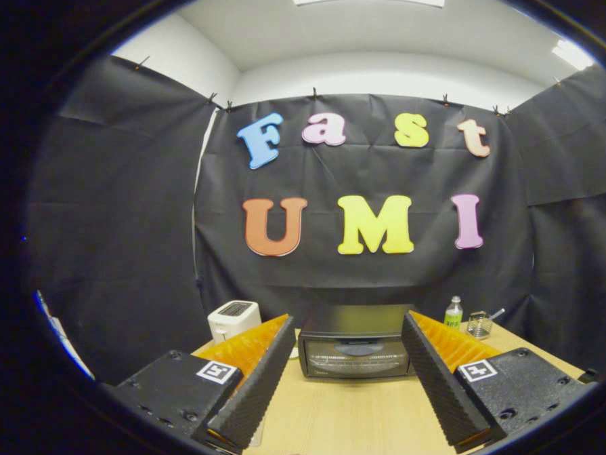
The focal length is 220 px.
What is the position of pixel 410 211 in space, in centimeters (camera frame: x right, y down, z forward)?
(48.7, -8.7, 92.6)

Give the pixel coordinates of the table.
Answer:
(351,424)

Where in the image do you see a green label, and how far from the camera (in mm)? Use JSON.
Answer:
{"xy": [453, 313], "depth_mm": 547}

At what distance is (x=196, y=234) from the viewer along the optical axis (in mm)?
1062

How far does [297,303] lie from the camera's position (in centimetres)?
94.5

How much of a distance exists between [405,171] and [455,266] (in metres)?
0.58

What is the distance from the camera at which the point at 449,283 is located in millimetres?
821

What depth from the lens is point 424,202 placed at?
0.92 m

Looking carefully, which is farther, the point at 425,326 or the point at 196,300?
the point at 196,300

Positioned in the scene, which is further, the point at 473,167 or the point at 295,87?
the point at 295,87

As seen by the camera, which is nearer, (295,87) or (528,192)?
(528,192)

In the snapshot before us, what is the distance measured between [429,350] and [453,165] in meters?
1.16

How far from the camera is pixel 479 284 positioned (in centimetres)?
78.1

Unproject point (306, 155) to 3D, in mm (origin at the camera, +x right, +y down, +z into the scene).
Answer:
(4, -414, 1071)

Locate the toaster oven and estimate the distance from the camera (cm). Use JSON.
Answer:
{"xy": [355, 346], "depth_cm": 42.4}

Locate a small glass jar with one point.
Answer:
[480, 325]

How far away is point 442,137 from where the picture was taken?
36.69 inches

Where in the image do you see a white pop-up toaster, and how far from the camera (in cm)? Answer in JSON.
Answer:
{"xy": [233, 319], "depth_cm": 59.2}

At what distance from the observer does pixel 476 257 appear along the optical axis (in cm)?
80.7

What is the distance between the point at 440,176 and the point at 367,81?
852 mm

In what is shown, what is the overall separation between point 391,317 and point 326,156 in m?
0.88

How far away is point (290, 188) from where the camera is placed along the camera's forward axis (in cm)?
106.1
